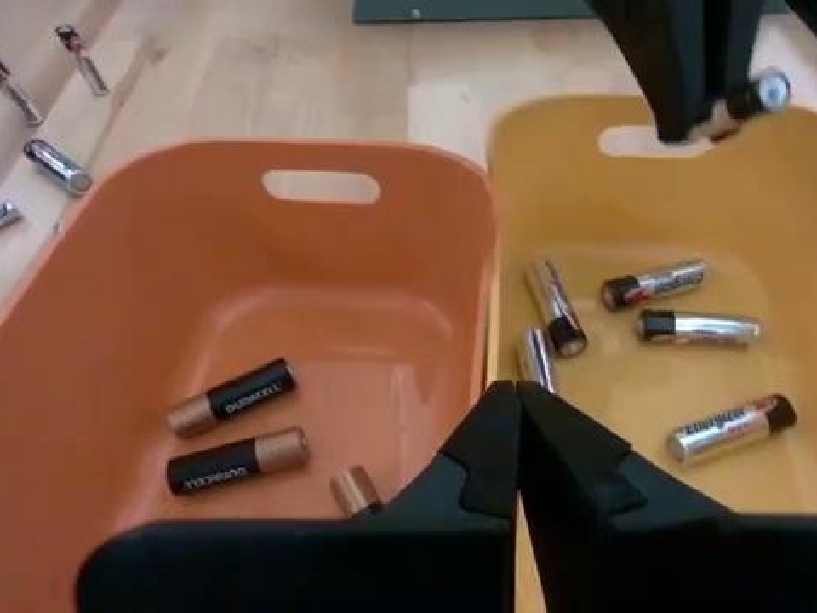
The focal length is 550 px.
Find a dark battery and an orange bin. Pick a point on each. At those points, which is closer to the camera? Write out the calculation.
Dark battery: pixel (274, 452), depth ≈ 20.3 cm
Orange bin: pixel (206, 274), depth ≈ 23.7 cm
Depths: 20.3 < 23.7
Closer to the camera: dark battery
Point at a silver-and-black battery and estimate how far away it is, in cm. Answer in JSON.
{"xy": [565, 332], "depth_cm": 23.3}
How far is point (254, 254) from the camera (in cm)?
23.9
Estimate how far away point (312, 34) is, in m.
0.408
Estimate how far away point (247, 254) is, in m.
0.239
